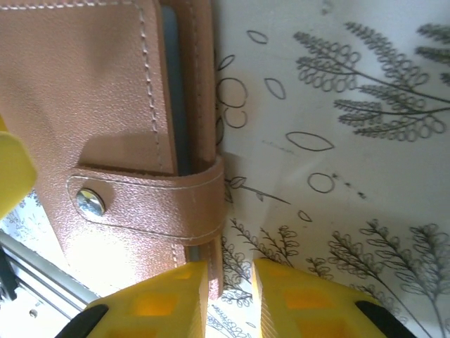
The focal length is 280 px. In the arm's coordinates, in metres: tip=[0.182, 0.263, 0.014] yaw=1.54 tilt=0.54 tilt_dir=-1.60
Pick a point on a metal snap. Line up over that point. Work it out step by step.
Metal snap: pixel (90, 203)
Spot straight below the gripper: (238, 263)
Gap right in the image ≈ -0.038 m
Gap up in the image ≈ 0.027 m
Image right, in the arm's axes = (cos(yaw), sin(yaw)) = (cos(1.54), sin(1.54)) = (0.031, 1.000)
Image up, in the arm's axes = (-sin(yaw), cos(yaw)) = (-1.000, 0.031)
Move = gap right · image right + gap up · image up = -0.038 · (0.031, 1.000) + 0.027 · (-1.000, 0.031) = (-0.028, -0.037) m
New position = tip + move = (0.182, 0.263) + (-0.028, -0.037) = (0.154, 0.226) m
Distance to move = √((-0.028)² + (-0.037)²) = 0.046 m
Lined up before moving (within 0.02 m)? 0.046 ≥ 0.02, so no
